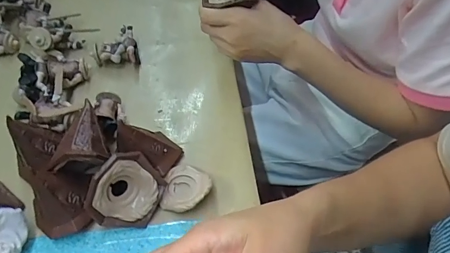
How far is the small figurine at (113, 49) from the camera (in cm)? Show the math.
Endpoints: (90, 54), (138, 54)
Physical size ≈ 6.2 cm
Size in the image = 138 - 90 = 48 px
Focal length ≈ 370 px
Distance = focal length * physical size / size in the image = 370 * 6.2 / 48 = 47.8 cm
